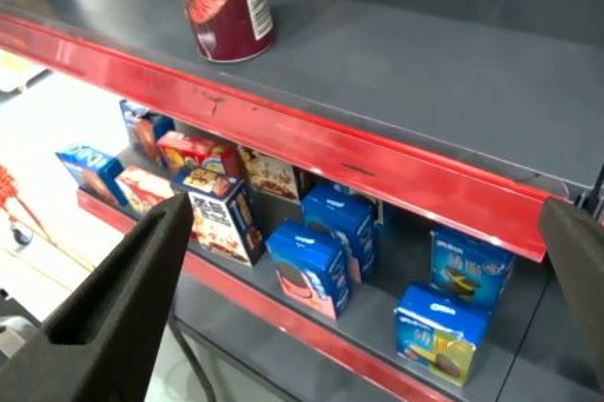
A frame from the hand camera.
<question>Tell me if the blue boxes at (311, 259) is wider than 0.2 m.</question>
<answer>no</answer>
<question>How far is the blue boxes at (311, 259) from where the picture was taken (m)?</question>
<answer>Around 0.580 m.</answer>
